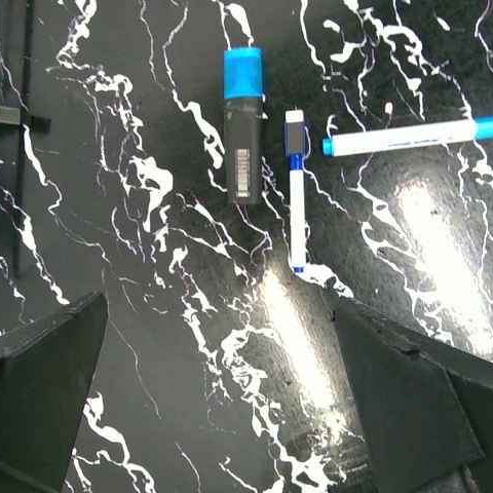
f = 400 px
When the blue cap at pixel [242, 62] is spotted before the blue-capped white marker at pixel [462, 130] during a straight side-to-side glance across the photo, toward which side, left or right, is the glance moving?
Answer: Right.
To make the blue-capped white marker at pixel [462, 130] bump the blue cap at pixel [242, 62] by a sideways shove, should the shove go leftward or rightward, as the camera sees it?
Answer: Leftward.
